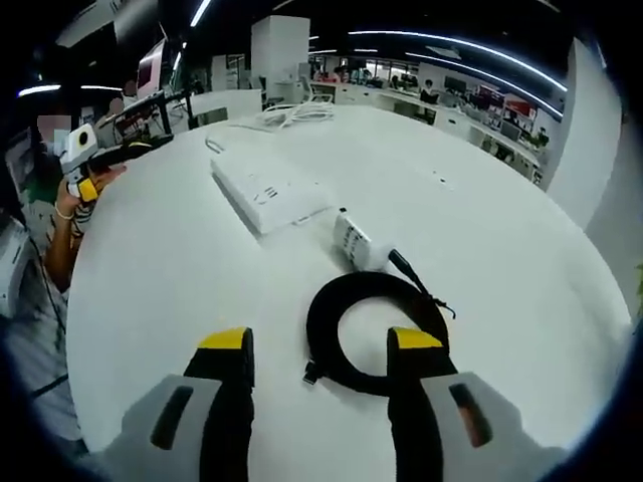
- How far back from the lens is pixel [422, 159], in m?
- It's 0.398 m away.
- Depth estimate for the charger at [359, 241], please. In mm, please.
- I'd say 165 mm.
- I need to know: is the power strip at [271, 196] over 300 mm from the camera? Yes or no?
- no
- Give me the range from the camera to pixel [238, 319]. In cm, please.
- Roughly 14.4 cm from the viewpoint.
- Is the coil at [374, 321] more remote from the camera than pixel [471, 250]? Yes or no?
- no
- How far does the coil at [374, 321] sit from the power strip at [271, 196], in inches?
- My estimate is 5.9 in.
